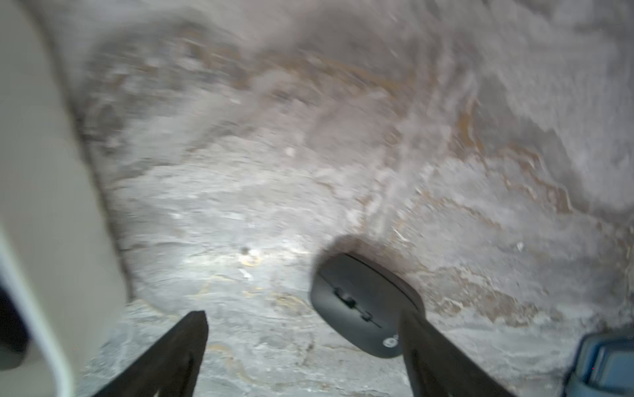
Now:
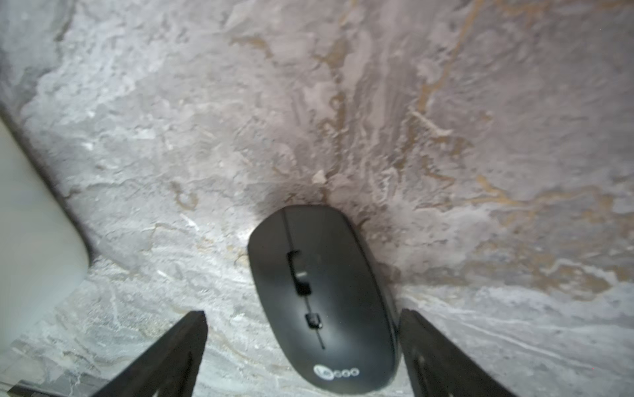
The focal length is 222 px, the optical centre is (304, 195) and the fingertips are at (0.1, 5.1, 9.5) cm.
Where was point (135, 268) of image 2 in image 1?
[172, 311]
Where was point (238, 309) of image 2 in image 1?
[263, 339]
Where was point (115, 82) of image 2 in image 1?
[225, 183]
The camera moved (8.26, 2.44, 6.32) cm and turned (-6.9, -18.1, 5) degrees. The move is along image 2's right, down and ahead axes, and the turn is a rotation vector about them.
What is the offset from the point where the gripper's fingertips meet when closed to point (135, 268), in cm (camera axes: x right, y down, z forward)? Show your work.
In image 1: (172, 311)
Lens distortion: small
Corrected for the turn = (172, 311) rotated by (6.9, 18.1, -5) degrees = (266, 275)
Disparity in x = 266 - 135 = 131 px
Pixels from centre = 266 - 304 = -38 px
Depth = (focal length * move right - pixels from centre * move ahead) / disparity = (222 * 8.26 - (-38) * 6.32) / 131 = (1833.72 - (-240.16)) / 131 = 2073.88 / 131 = 15.8 cm
Right of the camera: about -12.0 cm
Down from the camera: about 4.9 cm
From the fingertips = (right, down, depth) - fingertips = (-12.0, 4.9, 15.8) - (0.1, 5.1, 9.5) = (-12.1, -0.2, 6.3) cm
Between the fingers? no
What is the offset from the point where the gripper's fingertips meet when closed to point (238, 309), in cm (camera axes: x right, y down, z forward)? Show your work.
In image 1: (263, 339)
Lens distortion: small
Corrected for the turn = (263, 339) rotated by (6.9, 18.1, -5) degrees = (345, 303)
Disparity in x = 345 - 238 = 107 px
Pixels from centre = 345 - 304 = 41 px
Depth = (focal length * move right - pixels from centre * move ahead) / disparity = (222 * 8.26 - 41 * 6.32) / 107 = (1833.72 - 259.12) / 107 = 1574.6 / 107 = 14.7 cm
Right of the camera: about -4.4 cm
Down from the camera: about 7.0 cm
From the fingertips = (right, down, depth) - fingertips = (-4.4, 7.0, 14.7) - (0.1, 5.1, 9.5) = (-4.5, 1.9, 5.2) cm
Between the fingers? no
